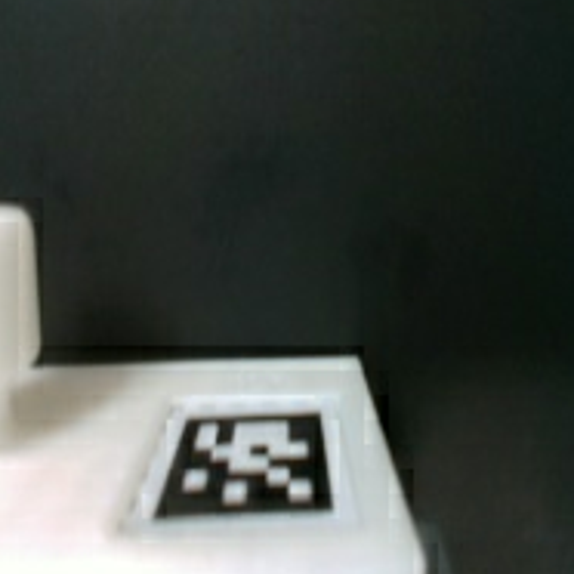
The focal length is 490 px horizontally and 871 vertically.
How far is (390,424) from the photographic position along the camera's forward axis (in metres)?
0.11

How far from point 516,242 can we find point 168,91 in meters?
0.08

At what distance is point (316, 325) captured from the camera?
111 mm

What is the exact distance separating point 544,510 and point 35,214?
0.404 feet

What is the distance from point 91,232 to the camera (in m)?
0.11

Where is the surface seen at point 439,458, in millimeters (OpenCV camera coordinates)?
(36, 23, 114)

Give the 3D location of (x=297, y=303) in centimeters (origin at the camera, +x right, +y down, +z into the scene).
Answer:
(0.2, 0.2, 11.0)

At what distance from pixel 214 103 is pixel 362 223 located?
0.04 meters

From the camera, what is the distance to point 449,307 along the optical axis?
109mm

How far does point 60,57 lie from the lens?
104 mm

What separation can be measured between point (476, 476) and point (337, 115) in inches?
2.28

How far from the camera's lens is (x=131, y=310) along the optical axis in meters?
0.11

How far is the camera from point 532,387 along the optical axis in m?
0.11

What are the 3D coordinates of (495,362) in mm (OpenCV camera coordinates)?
(48, 10, 111)

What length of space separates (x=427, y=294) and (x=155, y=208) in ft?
0.20

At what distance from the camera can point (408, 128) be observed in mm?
105

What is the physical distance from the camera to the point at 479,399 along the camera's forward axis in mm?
112
